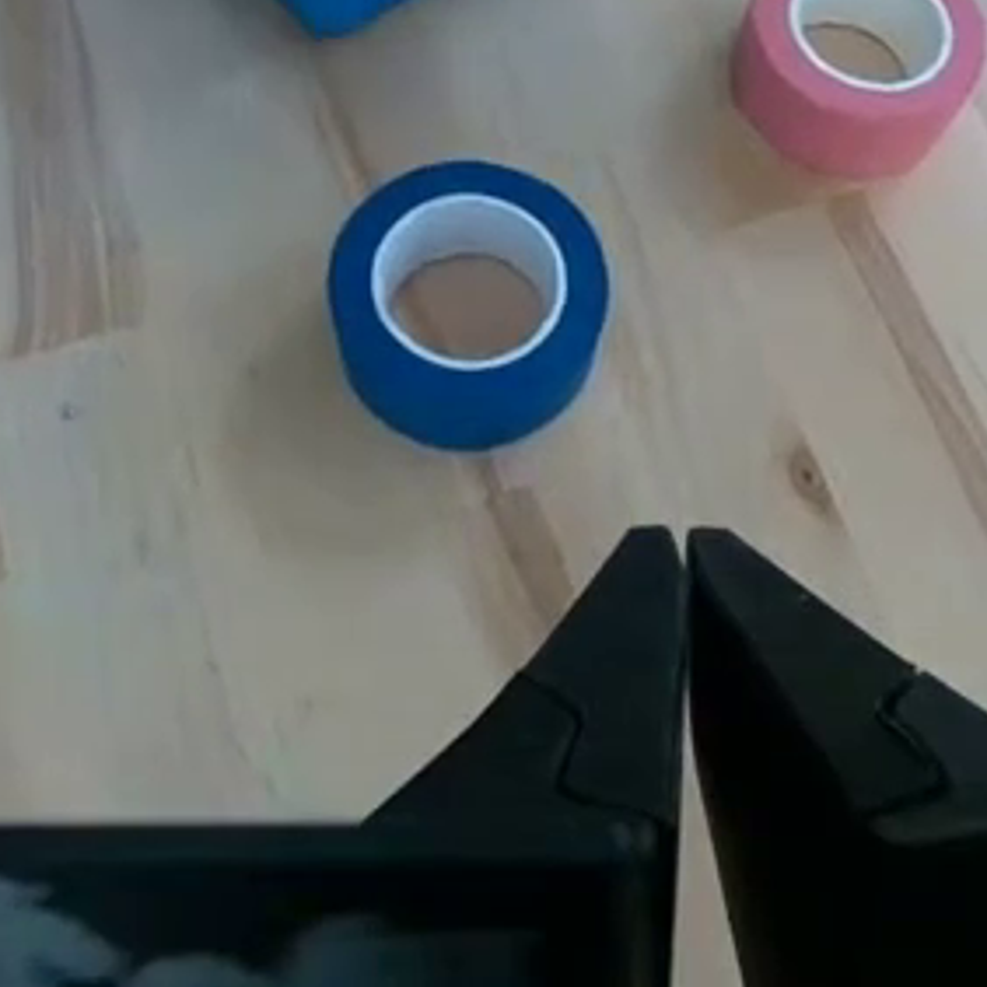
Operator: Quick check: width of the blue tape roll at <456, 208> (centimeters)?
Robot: Around 5.8 centimeters
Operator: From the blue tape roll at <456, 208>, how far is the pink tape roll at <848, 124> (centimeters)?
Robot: Around 9.9 centimeters
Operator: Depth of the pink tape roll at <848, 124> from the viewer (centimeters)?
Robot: Around 28.0 centimeters
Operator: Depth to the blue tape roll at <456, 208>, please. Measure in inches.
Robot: Around 10.0 inches
